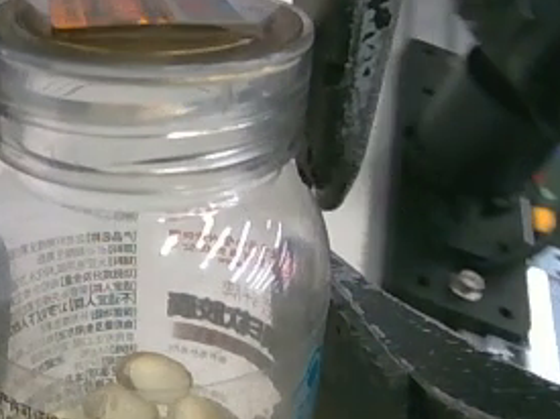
Need depth of the spot at pixel (426, 224) from the camera. Answer in centimetres. -> ~40.0 cm.
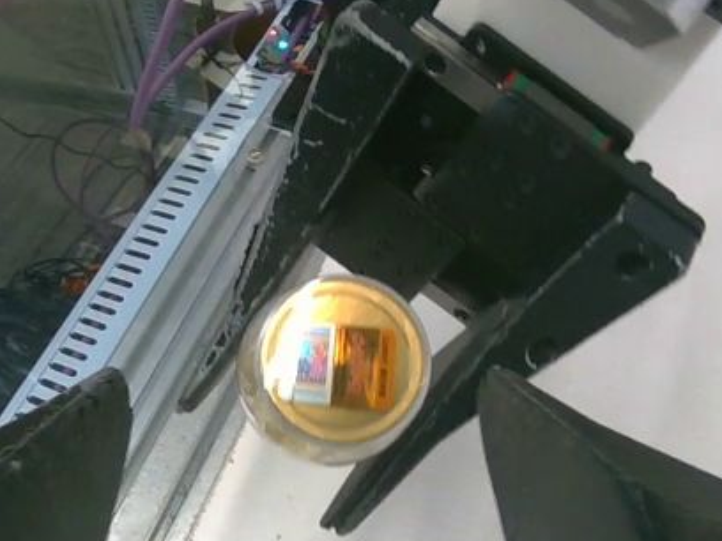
Need depth of the spot at pixel (459, 66) from the camera. Answer in centimetres. -> ~17.7 cm.
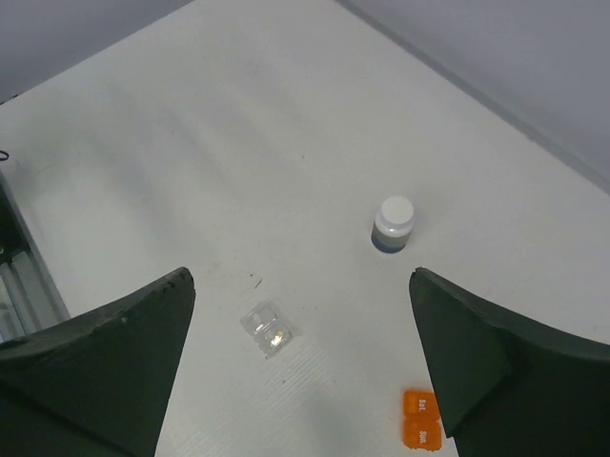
Need depth of the spot at pixel (26, 391) from the camera. Answer in centimetres. -> ~5.9 cm.
